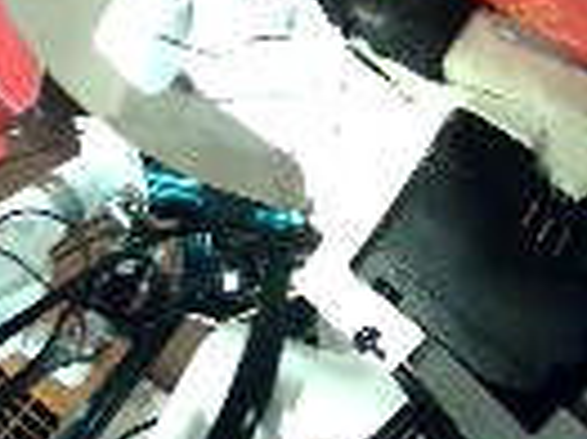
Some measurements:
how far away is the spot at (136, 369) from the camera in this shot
around 59.5 cm
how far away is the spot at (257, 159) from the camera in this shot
around 38.0 cm
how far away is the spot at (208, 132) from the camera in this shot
around 38.0 cm
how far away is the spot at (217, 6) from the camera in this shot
around 26.1 cm
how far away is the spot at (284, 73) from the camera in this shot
around 30.1 cm
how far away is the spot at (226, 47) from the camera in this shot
around 28.6 cm
